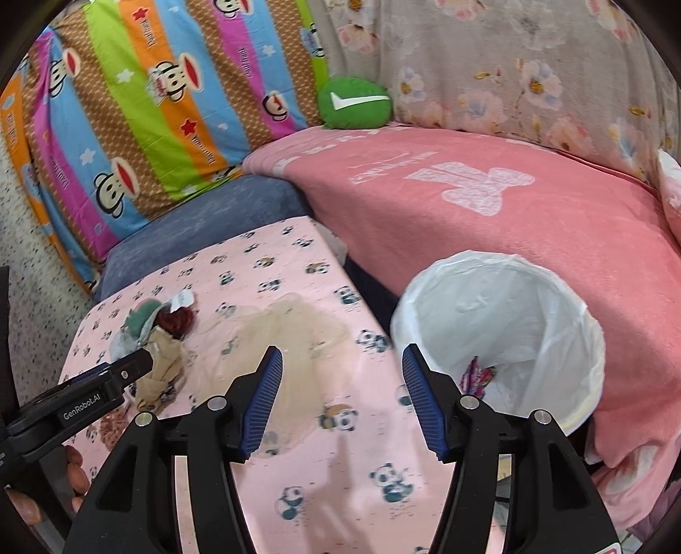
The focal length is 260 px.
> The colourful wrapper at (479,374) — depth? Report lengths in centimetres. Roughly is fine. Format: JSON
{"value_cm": 43}
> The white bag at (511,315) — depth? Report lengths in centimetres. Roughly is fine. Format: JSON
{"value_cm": 34}
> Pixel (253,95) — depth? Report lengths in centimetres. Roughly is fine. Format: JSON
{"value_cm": 84}
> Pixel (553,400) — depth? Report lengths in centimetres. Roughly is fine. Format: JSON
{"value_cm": 24}
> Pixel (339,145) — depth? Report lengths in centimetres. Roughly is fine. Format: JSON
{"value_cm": 81}
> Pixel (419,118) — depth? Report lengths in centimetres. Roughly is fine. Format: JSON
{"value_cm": 98}
